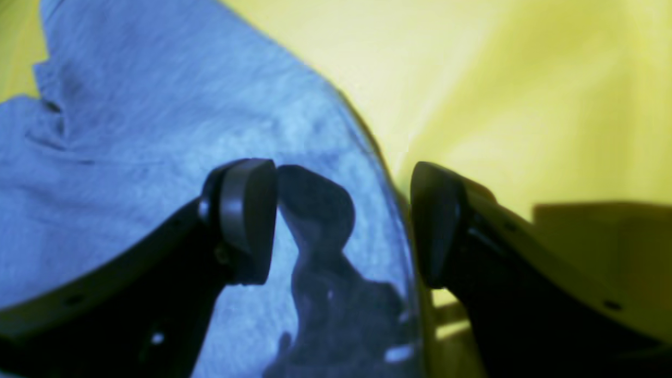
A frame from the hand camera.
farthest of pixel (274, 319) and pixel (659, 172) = pixel (274, 319)
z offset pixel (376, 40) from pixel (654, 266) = 1.9 inches
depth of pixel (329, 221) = 4.8 inches
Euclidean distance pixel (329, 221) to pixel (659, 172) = 4.5 inches
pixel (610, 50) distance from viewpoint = 4.2 inches
